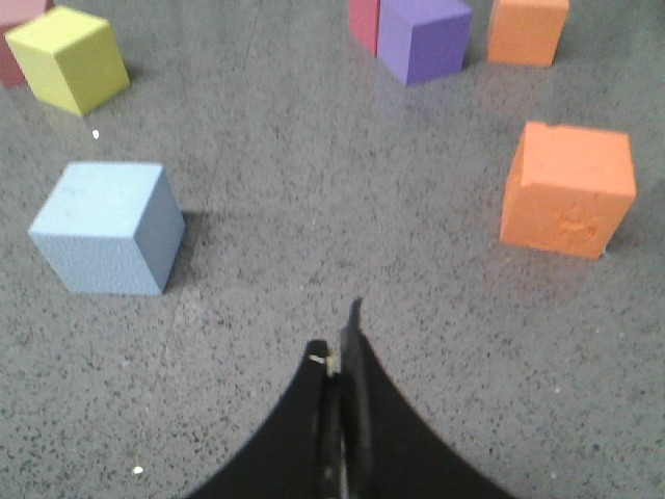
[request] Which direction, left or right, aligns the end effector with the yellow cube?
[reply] left
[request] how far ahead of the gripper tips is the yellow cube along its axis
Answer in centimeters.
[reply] 33.8 cm
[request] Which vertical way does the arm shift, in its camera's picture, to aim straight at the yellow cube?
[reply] up
